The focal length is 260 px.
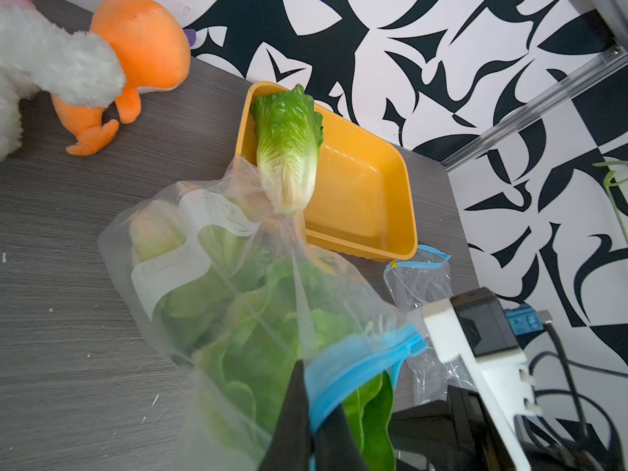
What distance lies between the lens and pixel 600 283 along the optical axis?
1.786 ft

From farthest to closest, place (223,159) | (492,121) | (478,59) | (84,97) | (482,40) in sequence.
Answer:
(492,121)
(478,59)
(482,40)
(223,159)
(84,97)

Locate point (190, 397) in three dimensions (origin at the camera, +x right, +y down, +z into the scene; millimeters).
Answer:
(-142, 173, 303)

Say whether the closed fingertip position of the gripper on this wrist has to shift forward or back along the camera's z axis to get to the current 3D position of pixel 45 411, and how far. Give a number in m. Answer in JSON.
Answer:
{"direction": "forward", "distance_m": 0.145}

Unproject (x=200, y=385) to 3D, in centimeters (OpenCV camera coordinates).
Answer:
(-4.5, 5.6, 10.5)

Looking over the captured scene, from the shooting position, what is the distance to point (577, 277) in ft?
1.88

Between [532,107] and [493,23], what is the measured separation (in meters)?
0.28

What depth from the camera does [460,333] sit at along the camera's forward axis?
16.0 cm

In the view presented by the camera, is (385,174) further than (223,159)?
Yes

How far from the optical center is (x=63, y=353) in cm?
25.9

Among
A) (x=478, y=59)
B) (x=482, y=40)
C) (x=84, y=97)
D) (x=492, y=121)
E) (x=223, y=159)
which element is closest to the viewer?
(x=84, y=97)

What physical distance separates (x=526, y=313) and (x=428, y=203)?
0.58m

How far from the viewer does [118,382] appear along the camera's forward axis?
0.27 meters

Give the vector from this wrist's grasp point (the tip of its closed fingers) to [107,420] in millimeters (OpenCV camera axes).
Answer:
(-203, 125, 164)

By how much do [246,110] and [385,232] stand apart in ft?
1.10

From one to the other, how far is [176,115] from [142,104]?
4.7 centimetres

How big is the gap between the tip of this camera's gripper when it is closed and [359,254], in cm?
38.3

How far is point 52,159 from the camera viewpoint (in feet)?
0.98

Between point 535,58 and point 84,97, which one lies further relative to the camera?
point 535,58

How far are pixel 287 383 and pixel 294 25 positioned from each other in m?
0.53

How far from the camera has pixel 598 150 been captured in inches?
22.06

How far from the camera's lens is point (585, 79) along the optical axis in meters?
0.57

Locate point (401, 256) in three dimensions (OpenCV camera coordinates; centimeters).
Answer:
(15.4, 3.4, 47.0)

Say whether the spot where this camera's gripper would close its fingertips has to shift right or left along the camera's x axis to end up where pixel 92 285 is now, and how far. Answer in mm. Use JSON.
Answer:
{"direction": "left", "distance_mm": 243}

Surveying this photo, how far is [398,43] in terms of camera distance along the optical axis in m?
0.50

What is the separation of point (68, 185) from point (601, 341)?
3.025 ft

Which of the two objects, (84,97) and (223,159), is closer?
(84,97)
